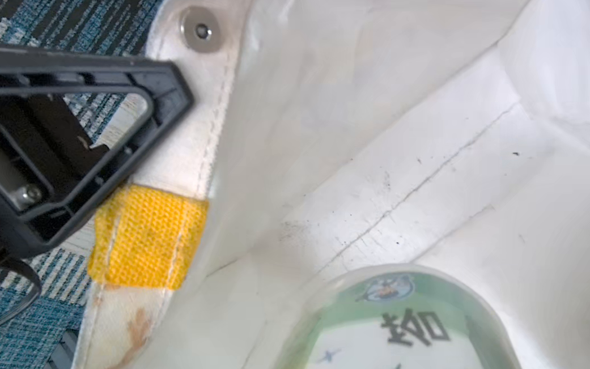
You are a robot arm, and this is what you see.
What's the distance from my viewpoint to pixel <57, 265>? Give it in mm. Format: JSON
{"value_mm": 630}
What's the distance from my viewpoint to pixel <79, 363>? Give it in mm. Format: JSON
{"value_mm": 178}
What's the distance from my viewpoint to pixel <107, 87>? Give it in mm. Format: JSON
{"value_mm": 164}
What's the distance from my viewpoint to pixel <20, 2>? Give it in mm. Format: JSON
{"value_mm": 552}
